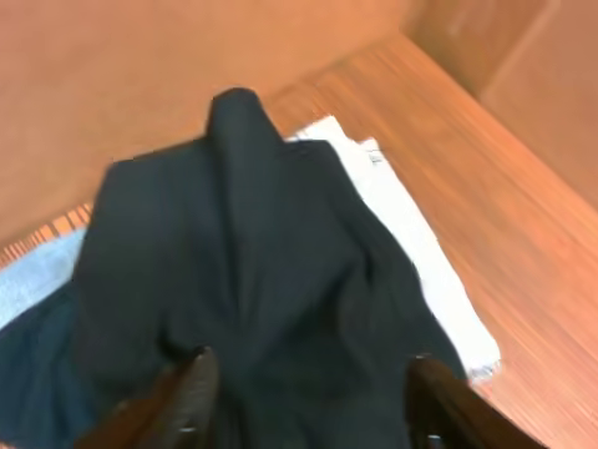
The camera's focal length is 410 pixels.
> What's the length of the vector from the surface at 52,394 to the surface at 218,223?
12.9 centimetres or so.
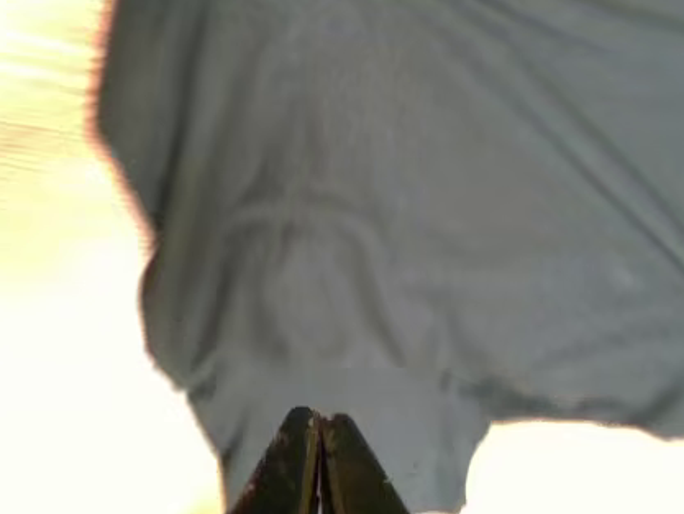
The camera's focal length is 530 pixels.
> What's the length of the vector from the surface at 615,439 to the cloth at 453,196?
22.2 centimetres or so.
